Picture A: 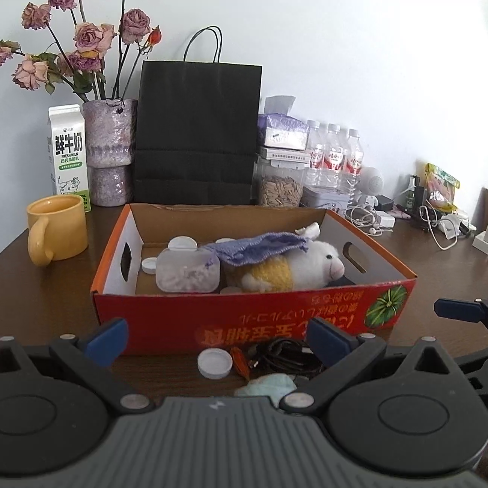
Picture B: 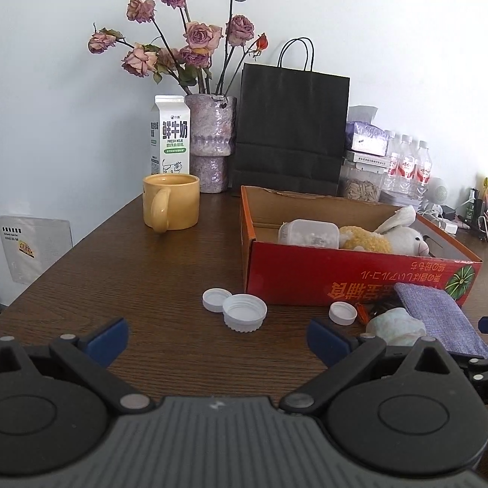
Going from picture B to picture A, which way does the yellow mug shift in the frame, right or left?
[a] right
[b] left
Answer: [b] left
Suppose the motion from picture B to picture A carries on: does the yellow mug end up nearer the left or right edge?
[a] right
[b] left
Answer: [b] left
